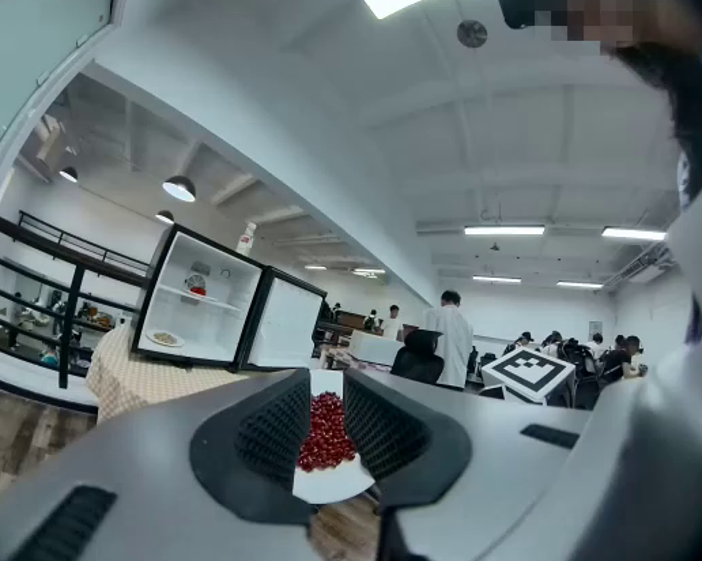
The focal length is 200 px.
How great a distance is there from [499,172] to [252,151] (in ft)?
11.309

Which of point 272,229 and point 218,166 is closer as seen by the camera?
point 218,166

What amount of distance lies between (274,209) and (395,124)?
3.399 metres

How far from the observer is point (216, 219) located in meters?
4.854

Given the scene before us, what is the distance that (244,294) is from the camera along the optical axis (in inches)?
33.61

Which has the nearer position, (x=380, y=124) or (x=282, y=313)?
(x=282, y=313)

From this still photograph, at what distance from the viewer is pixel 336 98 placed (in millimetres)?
2068

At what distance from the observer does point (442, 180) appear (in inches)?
124.08

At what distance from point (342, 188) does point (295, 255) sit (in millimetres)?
3977

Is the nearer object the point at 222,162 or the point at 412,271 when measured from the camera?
the point at 222,162

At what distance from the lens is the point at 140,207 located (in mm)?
3250

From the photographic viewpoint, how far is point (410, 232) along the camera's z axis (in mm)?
4356

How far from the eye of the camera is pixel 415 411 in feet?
0.223

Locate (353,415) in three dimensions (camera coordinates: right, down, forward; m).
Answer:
(0.003, 0.072, 0.100)

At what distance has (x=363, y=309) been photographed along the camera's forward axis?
592.2 centimetres

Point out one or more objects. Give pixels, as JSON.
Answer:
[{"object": "beans", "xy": [325, 428]}]

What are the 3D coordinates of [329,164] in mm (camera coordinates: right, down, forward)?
(-232, -1422, 2275)

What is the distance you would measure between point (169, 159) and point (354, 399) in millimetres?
5349
